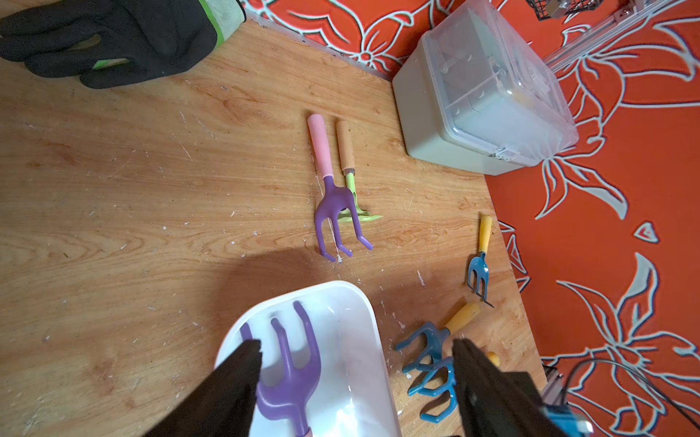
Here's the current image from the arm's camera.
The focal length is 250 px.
Along the line the hand is pointing, how far ahead of the fingertips does the storage box @ (485, 113) lie? Use centimetres. No need to be exact.
Answer:
That'd be 38 cm.
Along the line the hand is pointing, how far ahead of the fingertips does the yellow handle @ (470, 310) lie? Use centimetres. No need to be exact.
Answer:
That'd be 27 cm.
Along the line the hand is pointing, how far ahead of the fingertips does the black glove @ (156, 37) lie? Use centimetres. No need to be exact.
Answer:
That'd be 26 cm.
Work out how far left or right the yellow handle @ (470, 310) is from the claw. Use centimetres. No need to be exact.
Answer:
From here, 22 cm to the right.
Is the storage box @ (485, 113) higher or lower than the gripper's aim point in the wrist camera, and by what distance? Use centimetres. No need to be exact.
Answer:
Nudge it 4 cm up.
How far must the end effector travel sideways and vertically to aim directly at the black glove @ (156, 37)? Use centimetres. No need to be exact.
Answer:
22 cm to the left and 13 cm up should do it.
